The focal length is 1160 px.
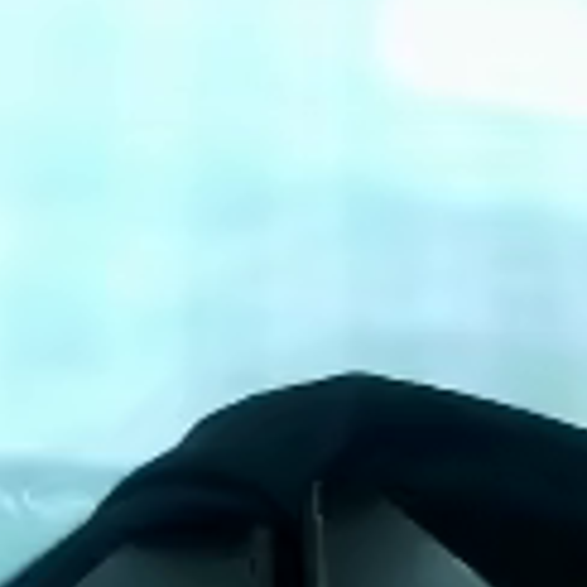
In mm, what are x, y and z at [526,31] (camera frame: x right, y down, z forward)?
(123, -138, 609)

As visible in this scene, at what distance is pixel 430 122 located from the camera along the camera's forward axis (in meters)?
0.57

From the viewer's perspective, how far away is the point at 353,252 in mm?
535

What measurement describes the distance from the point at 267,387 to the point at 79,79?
16.3cm

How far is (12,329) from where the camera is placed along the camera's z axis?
475mm

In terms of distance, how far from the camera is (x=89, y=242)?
1.632 feet

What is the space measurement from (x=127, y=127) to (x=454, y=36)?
182 millimetres

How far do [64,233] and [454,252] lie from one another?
18.4 cm

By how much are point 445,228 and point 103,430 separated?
19.3cm

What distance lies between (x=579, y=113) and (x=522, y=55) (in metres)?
0.04

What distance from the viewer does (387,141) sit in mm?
560

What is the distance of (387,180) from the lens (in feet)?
1.82

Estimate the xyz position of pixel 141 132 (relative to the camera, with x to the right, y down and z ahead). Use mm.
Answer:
(-68, -73, 522)

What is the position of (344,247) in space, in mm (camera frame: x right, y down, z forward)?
(23, -21, 534)

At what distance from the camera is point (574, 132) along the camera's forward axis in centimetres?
59.7

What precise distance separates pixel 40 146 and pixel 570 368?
0.27 metres

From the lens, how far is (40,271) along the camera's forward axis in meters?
0.49

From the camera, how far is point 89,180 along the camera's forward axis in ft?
1.66
